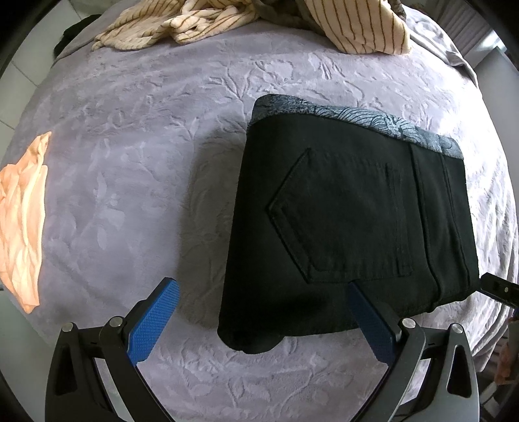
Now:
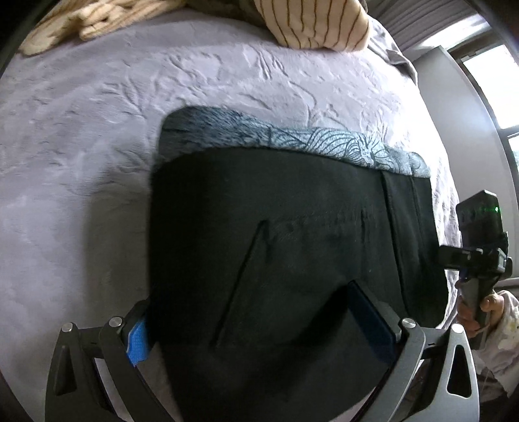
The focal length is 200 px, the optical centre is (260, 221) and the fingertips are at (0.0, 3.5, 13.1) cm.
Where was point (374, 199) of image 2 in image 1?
[400, 161]
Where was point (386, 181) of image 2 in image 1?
[413, 151]
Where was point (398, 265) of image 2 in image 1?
[421, 216]
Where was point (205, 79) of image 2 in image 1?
[283, 78]
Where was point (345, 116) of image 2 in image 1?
[388, 107]
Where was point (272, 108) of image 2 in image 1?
[329, 99]
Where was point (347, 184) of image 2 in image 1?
[374, 144]
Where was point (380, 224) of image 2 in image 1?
[405, 179]
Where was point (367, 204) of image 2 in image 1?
[392, 161]
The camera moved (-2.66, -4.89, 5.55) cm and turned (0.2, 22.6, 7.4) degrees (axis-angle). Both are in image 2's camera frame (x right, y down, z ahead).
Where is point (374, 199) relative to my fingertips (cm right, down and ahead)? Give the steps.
In image 1: (400, 161)
Lens distortion: too large to triangulate
Estimated depth ≈ 12.1 cm
Right of the camera ≈ 7.8 cm
Down from the camera ≈ -1.5 cm
Offset = (right, down, depth) - fingertips = (7.8, -1.5, 12.1) - (0.0, 3.5, 13.1) = (7.8, -5.0, -1.0) cm
Between the fingers? no
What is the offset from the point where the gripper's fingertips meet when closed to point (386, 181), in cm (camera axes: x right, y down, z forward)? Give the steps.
In image 1: (413, 151)
Lens distortion: too large to triangulate
Estimated depth ≈ 12.8 cm
Right of the camera ≈ 9.5 cm
Down from the camera ≈ -3.0 cm
Offset = (right, down, depth) - fingertips = (9.5, -3.0, 12.8) - (0.0, 3.5, 13.1) = (9.5, -6.5, -0.3) cm
Between the fingers? no
